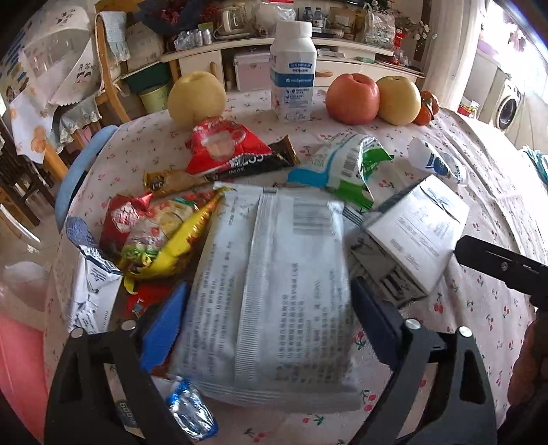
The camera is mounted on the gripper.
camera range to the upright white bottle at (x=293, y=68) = 188 mm
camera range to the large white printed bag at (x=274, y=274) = 107 mm
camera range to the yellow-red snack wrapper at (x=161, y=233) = 124 mm
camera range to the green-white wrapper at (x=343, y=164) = 164 mm
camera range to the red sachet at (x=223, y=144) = 179 mm
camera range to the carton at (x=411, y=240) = 111 mm
